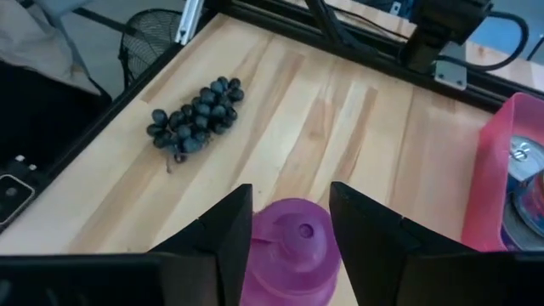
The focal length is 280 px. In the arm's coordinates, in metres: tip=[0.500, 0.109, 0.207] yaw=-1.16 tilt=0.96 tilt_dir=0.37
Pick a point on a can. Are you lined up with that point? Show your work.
Can: pixel (525, 161)
Spot straight below the gripper: (290, 217)
Offset right in the image ~ 0.337 m
Offset up in the image ~ 0.148 m
Image right, in the arm's axes = (cos(yaw), sin(yaw)) = (cos(-1.16), sin(-1.16)) = (0.399, -0.917)
Image up, in the arm's axes = (-sin(yaw), cos(yaw)) = (0.917, 0.399)
Move = offset right * image right + offset up * image up = 0.337 * (0.399, -0.917) + 0.148 * (0.917, 0.399) = (0.270, -0.250) m
New position = tip + move = (0.500, 0.109) + (0.270, -0.250) = (0.770, -0.141) m
Distance to move = sqrt(0.270**2 + (-0.250)**2) = 0.368 m
Lined up (within 0.02 m)? 0.368 >= 0.02, so no
